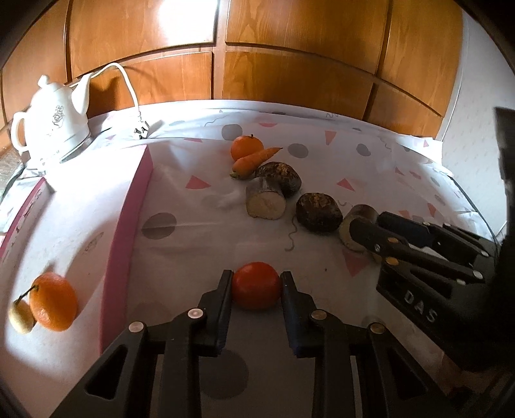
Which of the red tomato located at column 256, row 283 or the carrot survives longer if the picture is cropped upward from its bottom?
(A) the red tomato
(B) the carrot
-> B
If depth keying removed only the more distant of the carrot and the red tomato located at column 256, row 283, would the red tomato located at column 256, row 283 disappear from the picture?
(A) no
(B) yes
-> A
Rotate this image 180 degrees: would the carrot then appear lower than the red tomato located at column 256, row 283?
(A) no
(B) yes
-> B
